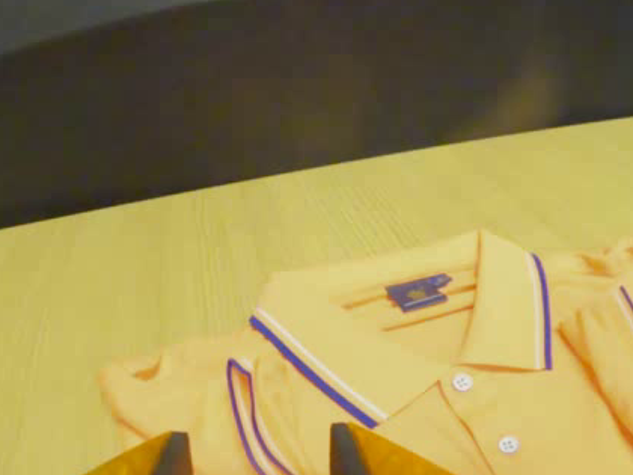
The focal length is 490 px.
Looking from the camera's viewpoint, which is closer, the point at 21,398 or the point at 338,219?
the point at 21,398

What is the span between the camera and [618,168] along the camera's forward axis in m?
0.410

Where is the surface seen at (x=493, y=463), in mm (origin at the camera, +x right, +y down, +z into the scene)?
(80, 111, 179)

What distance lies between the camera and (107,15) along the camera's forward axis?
1.180ft

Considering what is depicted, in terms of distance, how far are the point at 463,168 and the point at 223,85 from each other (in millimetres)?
240

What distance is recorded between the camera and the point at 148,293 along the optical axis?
0.314 metres

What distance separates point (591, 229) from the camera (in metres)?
0.330

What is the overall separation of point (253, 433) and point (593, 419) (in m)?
0.161

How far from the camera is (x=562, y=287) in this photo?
0.261 meters

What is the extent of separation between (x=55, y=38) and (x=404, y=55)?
0.334 m

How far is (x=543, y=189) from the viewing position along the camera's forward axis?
388 mm

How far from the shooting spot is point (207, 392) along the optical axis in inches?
8.81

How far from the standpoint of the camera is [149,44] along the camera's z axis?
384 millimetres

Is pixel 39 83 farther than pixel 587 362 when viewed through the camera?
Yes

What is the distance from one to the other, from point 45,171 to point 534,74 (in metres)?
0.540

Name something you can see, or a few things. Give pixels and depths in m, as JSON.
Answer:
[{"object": "wooden table", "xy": [15, 332], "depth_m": 0.277}, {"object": "orange polo shirt", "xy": [498, 422], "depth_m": 0.197}]

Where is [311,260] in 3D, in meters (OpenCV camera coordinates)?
(-0.003, 0.018, 0.333)

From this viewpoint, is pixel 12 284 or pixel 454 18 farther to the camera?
pixel 454 18
